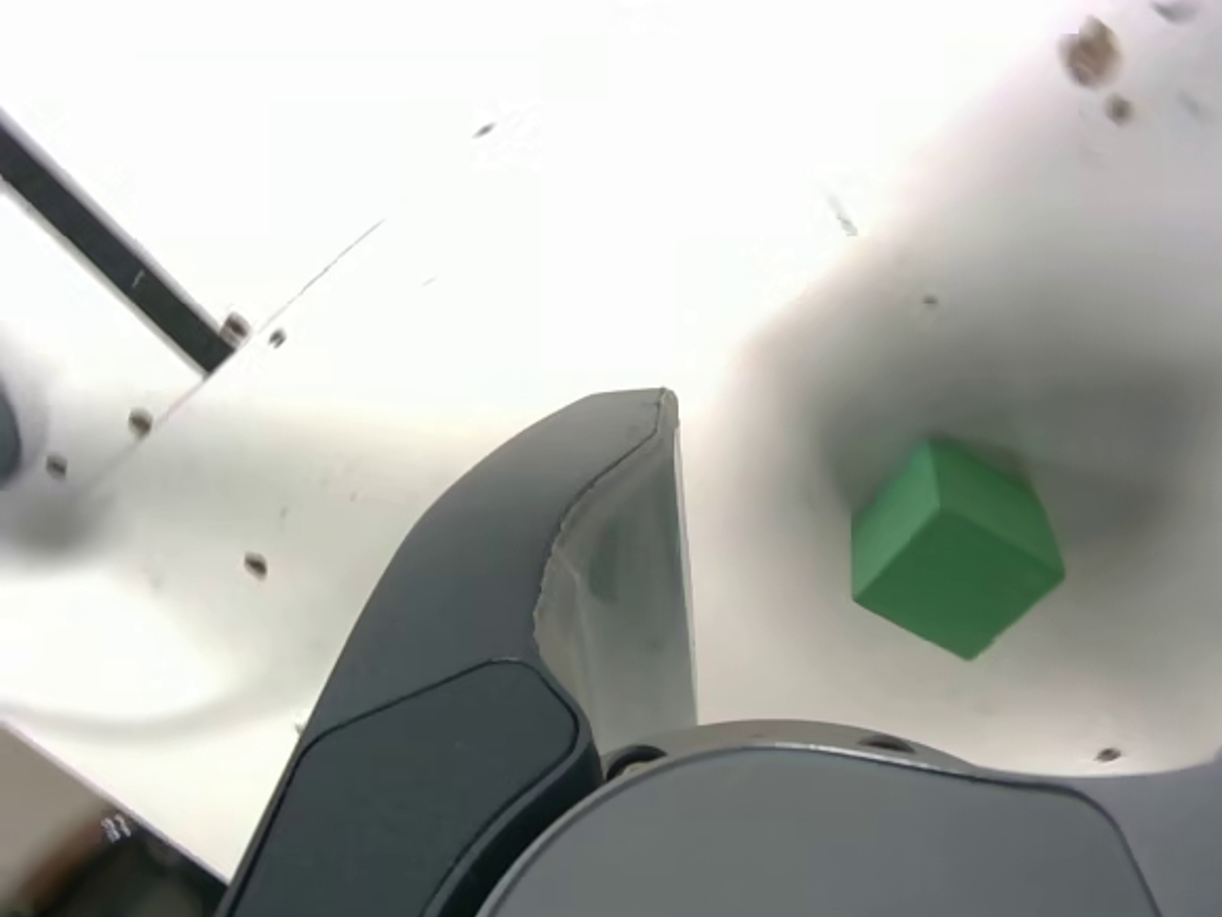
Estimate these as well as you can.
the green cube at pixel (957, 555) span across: 5.1 cm
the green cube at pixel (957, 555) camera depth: 21.5 cm
